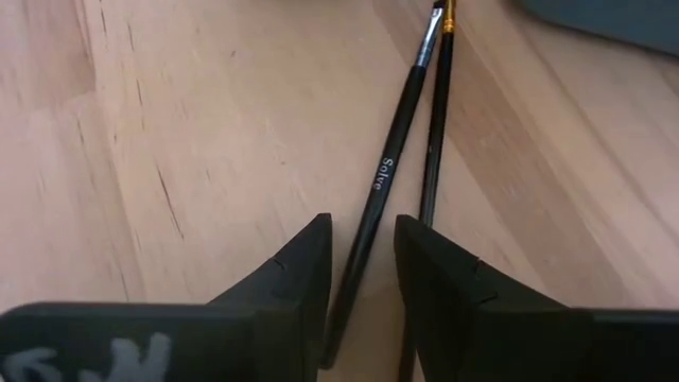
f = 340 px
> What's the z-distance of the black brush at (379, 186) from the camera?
11.4cm
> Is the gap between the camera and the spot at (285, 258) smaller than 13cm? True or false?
True
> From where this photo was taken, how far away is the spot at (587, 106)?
12.5cm
